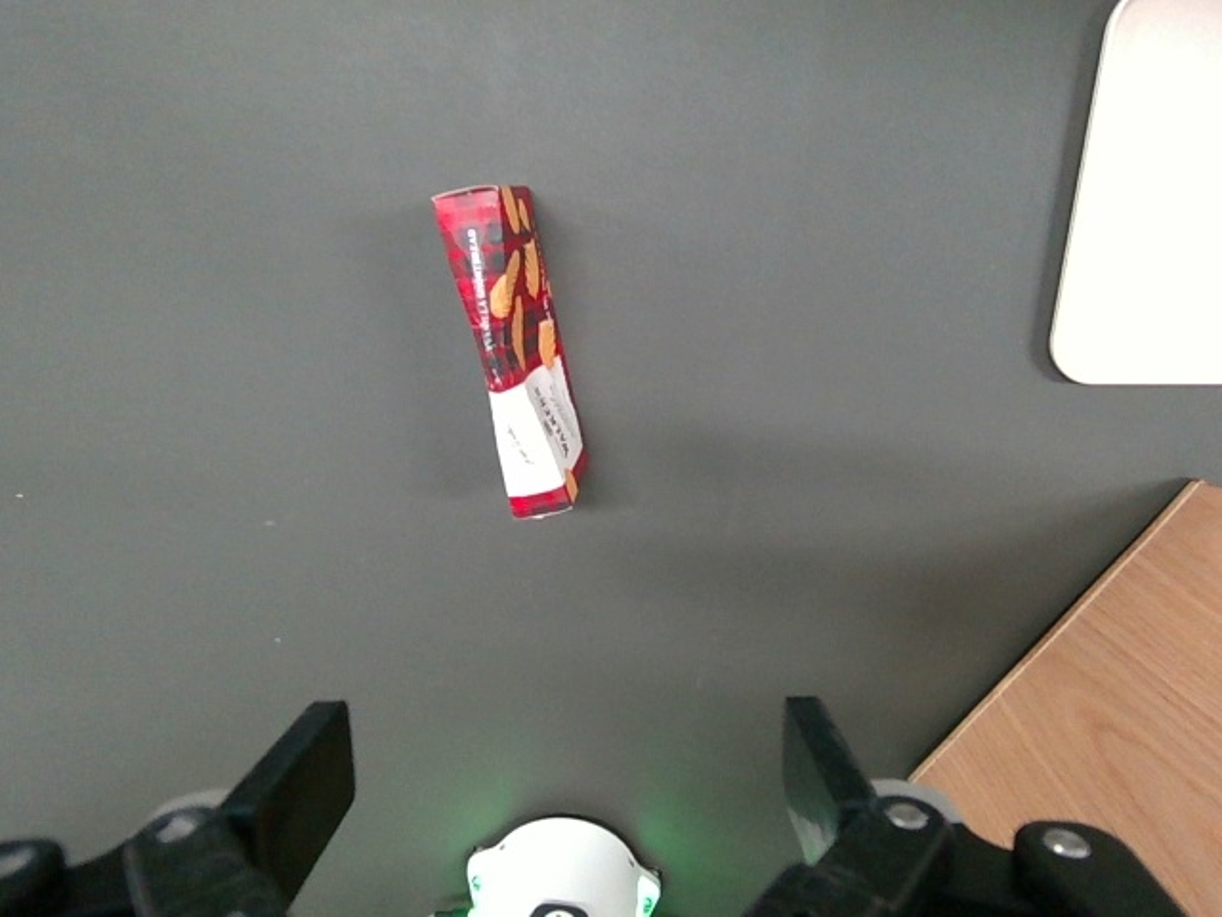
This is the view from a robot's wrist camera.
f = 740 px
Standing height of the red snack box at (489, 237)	10.8 centimetres
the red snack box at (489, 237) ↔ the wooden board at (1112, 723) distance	53.7 centimetres
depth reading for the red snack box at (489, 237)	44.3 centimetres
